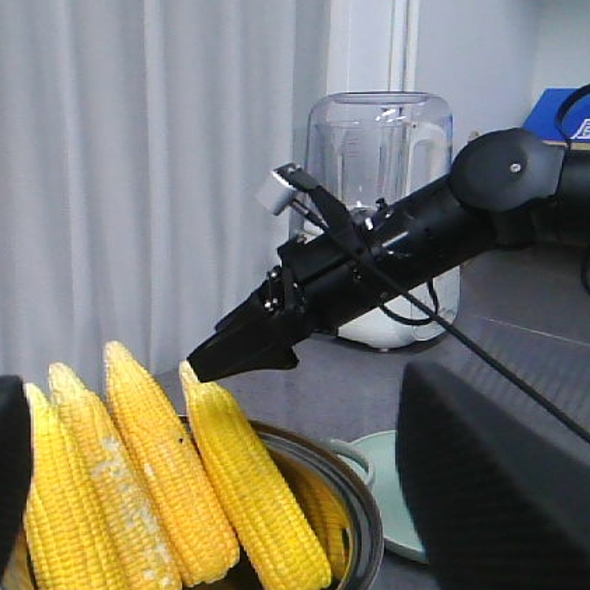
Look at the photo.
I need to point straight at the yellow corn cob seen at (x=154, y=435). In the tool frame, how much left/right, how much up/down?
0.035 m left, 0.242 m down
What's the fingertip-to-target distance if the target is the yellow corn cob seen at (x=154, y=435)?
0.396 m
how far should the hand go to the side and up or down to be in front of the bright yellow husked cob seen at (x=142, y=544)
0.040 m left, 0.275 m down
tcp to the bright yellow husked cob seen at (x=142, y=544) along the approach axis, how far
0.245 m
